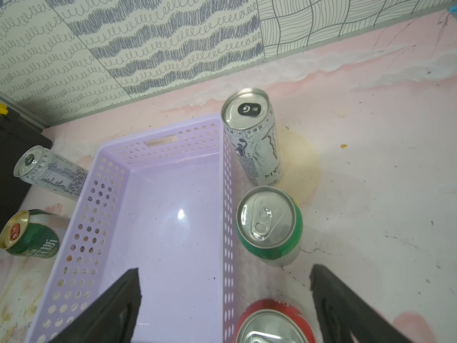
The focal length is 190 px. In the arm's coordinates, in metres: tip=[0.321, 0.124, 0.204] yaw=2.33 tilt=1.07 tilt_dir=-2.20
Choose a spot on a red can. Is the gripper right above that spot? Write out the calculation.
Red can: pixel (274, 320)
Going straight down, the gripper lands at: (270, 293)
Offset right in the image ≈ 0.013 m
Offset up in the image ≈ -0.020 m
Image right, in the arm's axes = (cos(yaw), sin(yaw)) = (cos(2.33), sin(2.33)) = (-0.688, 0.725)
Image up, in the arm's axes = (-sin(yaw), cos(yaw)) = (-0.725, -0.688)
Move = offset right × image right + offset up × image up = 0.013 × (-0.688, 0.725) + (-0.020) × (-0.725, -0.688) = (0.006, 0.023) m
Goal = tip + move = (0.321, 0.124) + (0.006, 0.023) = (0.327, 0.147) m
Length of the move = √(0.006² + 0.023²) = 0.024 m
Lined up (within 0.02 m)? 0.024 ≥ 0.02, so no
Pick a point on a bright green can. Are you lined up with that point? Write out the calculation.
Bright green can: pixel (268, 225)
Going straight down, the gripper lands at: (270, 293)
Offset right in the image ≈ 0.017 m
Offset up in the image ≈ 0.045 m
Image right, in the arm's axes = (cos(yaw), sin(yaw)) = (cos(2.33), sin(2.33)) = (-0.688, 0.725)
Image up, in the arm's axes = (-sin(yaw), cos(yaw)) = (-0.725, -0.688)
Move = offset right × image right + offset up × image up = 0.017 × (-0.688, 0.725) + 0.045 × (-0.725, -0.688) = (-0.044, -0.019) m
Goal = tip + move = (0.321, 0.124) + (-0.044, -0.019) = (0.277, 0.105) m
Length of the move = √((-0.044)² + (-0.019)²) = 0.048 m
Lined up (within 0.02 m)? 0.048 ≥ 0.02, so no
